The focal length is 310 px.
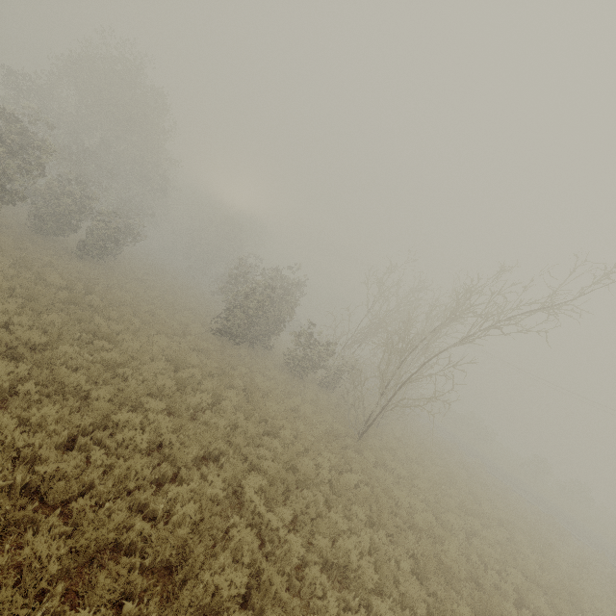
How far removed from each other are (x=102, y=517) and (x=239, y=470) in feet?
10.4

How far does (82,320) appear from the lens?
37.6 feet

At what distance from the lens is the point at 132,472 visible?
573 cm

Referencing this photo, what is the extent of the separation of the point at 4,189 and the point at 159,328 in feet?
33.8

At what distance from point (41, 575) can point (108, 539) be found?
1045 millimetres

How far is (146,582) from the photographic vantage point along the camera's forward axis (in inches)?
182

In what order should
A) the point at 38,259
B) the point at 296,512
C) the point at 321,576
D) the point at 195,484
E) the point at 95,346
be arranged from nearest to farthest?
the point at 321,576 < the point at 195,484 < the point at 296,512 < the point at 95,346 < the point at 38,259

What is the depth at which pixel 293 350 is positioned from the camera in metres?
20.8

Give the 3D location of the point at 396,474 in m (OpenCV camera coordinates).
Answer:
(3.88, 7.31, 13.55)

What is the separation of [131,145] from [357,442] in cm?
3408

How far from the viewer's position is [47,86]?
2673cm

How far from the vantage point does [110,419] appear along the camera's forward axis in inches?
288

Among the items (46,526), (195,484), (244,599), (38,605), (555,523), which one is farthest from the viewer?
(555,523)

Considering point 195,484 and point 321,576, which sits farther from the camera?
point 195,484

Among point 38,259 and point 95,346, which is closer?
point 95,346

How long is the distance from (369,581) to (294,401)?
8665mm

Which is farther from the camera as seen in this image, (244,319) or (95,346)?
(244,319)

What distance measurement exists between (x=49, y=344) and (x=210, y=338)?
31.0 feet

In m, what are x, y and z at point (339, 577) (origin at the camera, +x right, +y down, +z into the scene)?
(0.67, 5.81, 6.63)

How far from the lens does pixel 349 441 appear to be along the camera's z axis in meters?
14.0

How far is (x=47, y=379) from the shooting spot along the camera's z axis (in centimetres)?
709

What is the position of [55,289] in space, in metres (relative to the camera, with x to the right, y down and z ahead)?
(-10.91, -0.81, 13.30)
